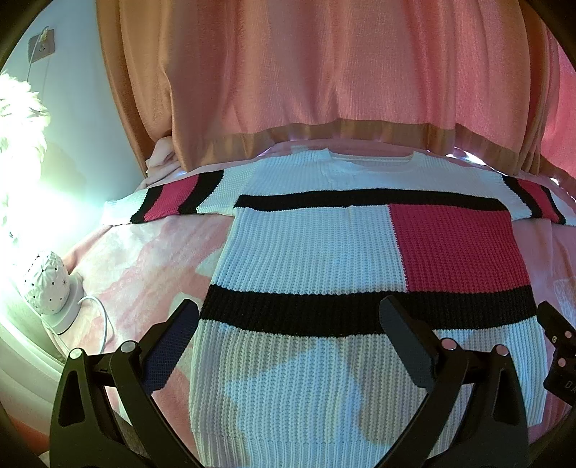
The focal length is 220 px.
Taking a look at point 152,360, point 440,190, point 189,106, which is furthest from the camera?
point 189,106

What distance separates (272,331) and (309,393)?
0.071 metres

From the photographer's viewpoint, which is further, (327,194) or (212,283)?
(327,194)

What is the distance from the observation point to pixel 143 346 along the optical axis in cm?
6.5

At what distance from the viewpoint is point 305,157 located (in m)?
0.458

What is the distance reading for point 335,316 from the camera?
20.1 centimetres

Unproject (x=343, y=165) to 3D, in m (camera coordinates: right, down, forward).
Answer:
(0.107, -0.136, 0.410)

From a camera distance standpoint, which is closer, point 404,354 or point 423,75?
point 404,354

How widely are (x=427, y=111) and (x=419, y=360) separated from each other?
0.552 m

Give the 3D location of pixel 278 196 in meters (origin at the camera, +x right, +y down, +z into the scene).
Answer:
(-0.017, -0.063, 0.367)

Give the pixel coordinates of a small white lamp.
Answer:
(48, 284)

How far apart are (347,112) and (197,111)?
0.336 metres

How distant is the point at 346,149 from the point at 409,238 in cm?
30.3

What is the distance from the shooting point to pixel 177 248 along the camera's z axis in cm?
31.4

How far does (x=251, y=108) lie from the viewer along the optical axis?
1.400ft

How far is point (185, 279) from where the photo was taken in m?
0.266

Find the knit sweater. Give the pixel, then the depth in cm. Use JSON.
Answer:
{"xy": [309, 252], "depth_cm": 26.6}

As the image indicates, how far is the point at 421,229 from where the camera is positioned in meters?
0.266

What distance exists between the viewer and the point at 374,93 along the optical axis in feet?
1.267
